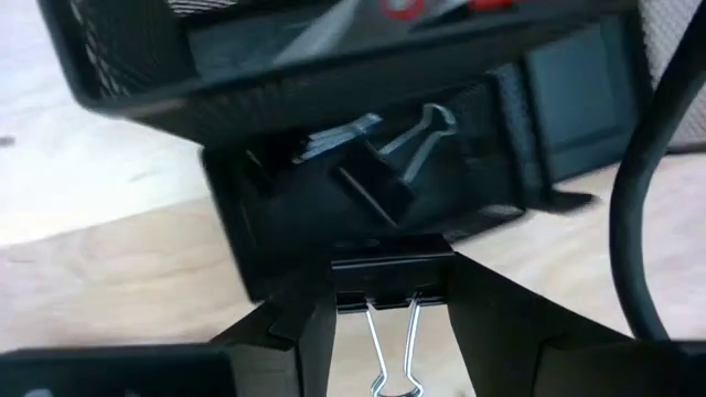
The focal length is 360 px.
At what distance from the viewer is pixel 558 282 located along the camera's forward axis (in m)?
0.179

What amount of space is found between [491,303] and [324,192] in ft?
0.287

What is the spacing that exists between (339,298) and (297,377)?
0.040m

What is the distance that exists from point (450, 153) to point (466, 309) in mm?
86

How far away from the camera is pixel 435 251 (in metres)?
0.096

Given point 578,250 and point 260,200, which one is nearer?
point 260,200

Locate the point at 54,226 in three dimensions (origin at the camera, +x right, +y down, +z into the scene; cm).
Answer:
(-11.3, 0.9, 13.2)

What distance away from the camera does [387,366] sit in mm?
164

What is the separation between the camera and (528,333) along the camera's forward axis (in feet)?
0.202

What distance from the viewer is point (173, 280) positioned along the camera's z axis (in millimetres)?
142

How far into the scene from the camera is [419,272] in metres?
0.096

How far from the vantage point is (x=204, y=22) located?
13.5 cm

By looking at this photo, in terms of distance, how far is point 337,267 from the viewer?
0.313 feet

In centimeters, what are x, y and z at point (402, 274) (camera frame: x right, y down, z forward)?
(1.2, 1.9, 9.6)

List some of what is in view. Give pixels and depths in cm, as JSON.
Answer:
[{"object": "organizer", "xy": [530, 178], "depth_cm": 12.2}, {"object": "black binder clip", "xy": [392, 286], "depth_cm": 9.8}]

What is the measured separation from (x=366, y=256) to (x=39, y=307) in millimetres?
130

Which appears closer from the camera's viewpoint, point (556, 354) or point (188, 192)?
point (556, 354)

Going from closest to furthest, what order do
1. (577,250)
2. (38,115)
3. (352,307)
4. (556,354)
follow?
(556,354) < (352,307) < (38,115) < (577,250)
